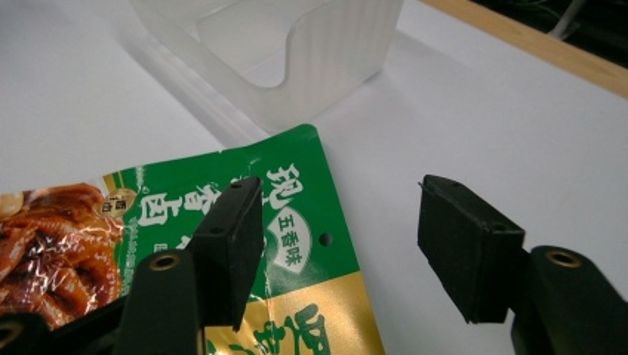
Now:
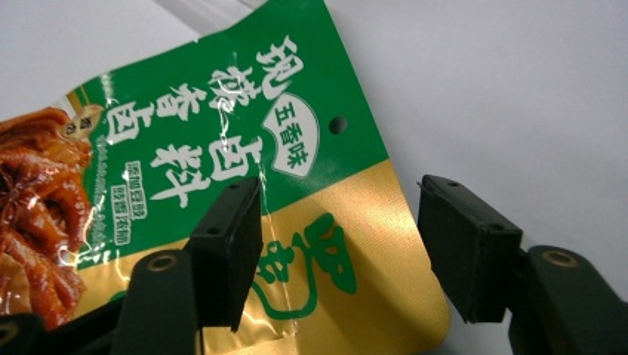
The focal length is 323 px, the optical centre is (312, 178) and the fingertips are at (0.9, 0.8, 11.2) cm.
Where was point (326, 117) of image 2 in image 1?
[317, 231]
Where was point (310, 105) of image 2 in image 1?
[305, 220]
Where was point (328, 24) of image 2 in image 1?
[322, 160]
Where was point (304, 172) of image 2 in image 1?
[298, 270]
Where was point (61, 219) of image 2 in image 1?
[91, 286]
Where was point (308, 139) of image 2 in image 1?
[303, 246]
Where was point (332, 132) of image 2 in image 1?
[321, 243]
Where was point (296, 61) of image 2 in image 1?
[298, 184]
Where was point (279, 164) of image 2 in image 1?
[278, 261]
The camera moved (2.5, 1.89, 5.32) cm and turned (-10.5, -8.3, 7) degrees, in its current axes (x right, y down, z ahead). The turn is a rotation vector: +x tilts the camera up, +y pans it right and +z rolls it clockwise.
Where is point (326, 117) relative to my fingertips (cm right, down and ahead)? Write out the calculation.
In image 1: (317, 231)
Lens distortion: small
Corrected for the turn = (317, 231) rotated by (10.5, 8.3, -7) degrees = (367, 168)
Shift in y = 168 - 117 = 51 px
Pixels from centre = 168 - 178 = -10 px
Depth = (focal length * move down - pixels from centre * move ahead) / shift = (323 * 1.89 - (-10) * 5.32) / 51 = (610.47 - (-53.2)) / 51 = 663.67 / 51 = 13.0 cm
Right of the camera = (x - centre x) * depth / focal length = (326 - 312) * 13.0 / 323 = 0.6 cm
Down from the camera = (y - centre y) * depth / focal length = (117 - 178) * 13.0 / 323 = -2.5 cm
Offset = (right, down, depth) - fingertips = (0.6, -2.5, 13.0) - (0.9, 0.8, 11.2) = (-0.3, -3.3, 1.8) cm
Between the fingers? no
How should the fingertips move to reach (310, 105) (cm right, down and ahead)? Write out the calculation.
In image 1: (305, 220)
Lens distortion: small
Corrected for the turn = (305, 220) rotated by (10.5, 8.3, -7) degrees = (353, 158)
Shift in y = 158 - 105 = 53 px
Pixels from centre = 158 - 178 = -20 px
Depth = (focal length * move down - pixels from centre * move ahead) / shift = (323 * 1.89 - (-20) * 5.32) / 53 = (610.47 - (-106.4)) / 53 = 716.87 / 53 = 13.5 cm
Right of the camera = (x - centre x) * depth / focal length = (310 - 312) * 13.5 / 323 = -0.1 cm
Down from the camera = (y - centre y) * depth / focal length = (105 - 178) * 13.5 / 323 = -3.1 cm
Offset = (right, down, depth) - fingertips = (-0.1, -3.1, 13.5) - (0.9, 0.8, 11.2) = (-1.0, -3.9, 2.3) cm
Between the fingers? no
